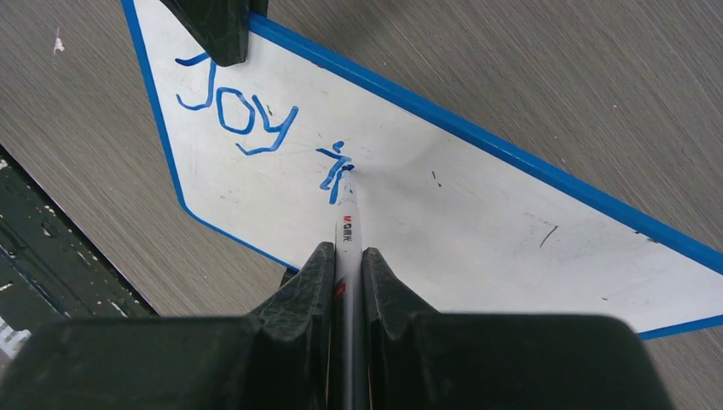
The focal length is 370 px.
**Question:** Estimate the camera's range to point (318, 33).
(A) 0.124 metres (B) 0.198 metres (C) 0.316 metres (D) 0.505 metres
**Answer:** C

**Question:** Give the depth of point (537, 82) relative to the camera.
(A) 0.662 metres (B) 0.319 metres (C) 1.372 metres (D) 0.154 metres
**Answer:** B

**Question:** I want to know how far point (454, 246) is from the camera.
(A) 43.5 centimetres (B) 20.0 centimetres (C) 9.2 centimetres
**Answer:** B

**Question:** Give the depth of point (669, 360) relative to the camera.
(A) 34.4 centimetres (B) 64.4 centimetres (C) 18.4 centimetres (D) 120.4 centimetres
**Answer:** A

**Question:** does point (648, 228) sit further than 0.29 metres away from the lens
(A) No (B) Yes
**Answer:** A

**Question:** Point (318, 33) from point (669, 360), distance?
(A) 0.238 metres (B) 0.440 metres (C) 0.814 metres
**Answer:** B

